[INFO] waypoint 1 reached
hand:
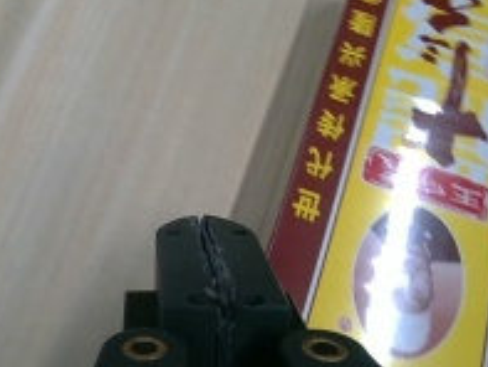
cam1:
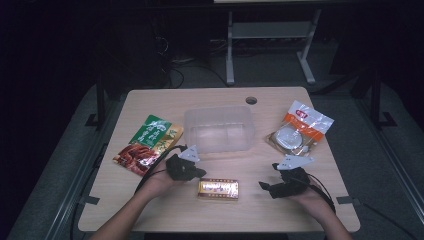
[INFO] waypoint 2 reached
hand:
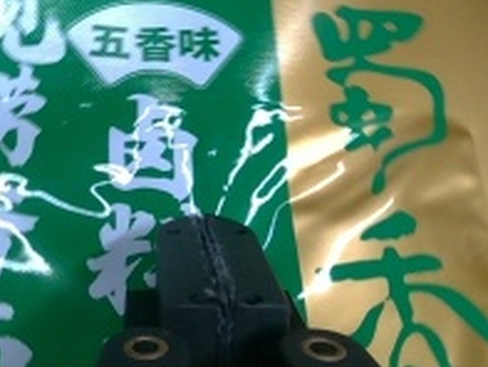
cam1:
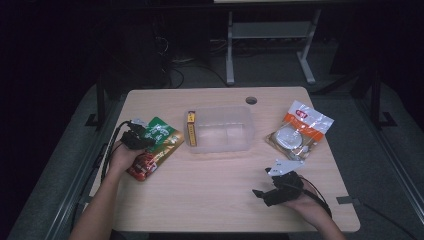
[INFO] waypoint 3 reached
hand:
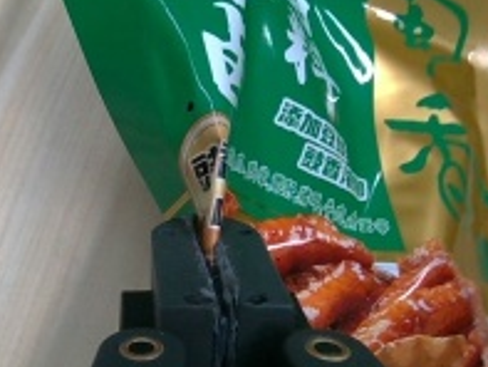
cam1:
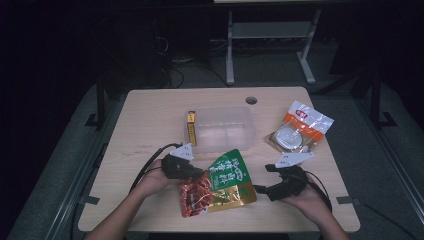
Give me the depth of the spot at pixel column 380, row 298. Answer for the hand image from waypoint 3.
around 111 millimeters
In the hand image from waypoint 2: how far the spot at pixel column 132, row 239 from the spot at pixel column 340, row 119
around 62 millimeters
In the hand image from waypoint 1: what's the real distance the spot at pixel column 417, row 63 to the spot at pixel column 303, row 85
around 34 millimeters
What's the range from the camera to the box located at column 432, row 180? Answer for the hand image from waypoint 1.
around 127 millimeters
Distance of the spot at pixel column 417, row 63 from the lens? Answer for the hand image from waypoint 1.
around 142 millimeters
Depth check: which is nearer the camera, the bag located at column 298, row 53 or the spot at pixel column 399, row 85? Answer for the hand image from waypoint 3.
the bag located at column 298, row 53
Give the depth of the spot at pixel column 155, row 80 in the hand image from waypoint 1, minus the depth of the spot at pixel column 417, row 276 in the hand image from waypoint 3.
39 millimeters
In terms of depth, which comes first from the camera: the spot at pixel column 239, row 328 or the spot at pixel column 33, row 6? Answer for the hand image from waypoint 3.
the spot at pixel column 239, row 328
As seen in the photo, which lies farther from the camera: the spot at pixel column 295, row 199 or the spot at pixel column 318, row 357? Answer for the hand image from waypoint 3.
the spot at pixel column 295, row 199
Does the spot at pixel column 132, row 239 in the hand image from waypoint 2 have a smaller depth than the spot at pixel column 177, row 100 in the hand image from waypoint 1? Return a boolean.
true
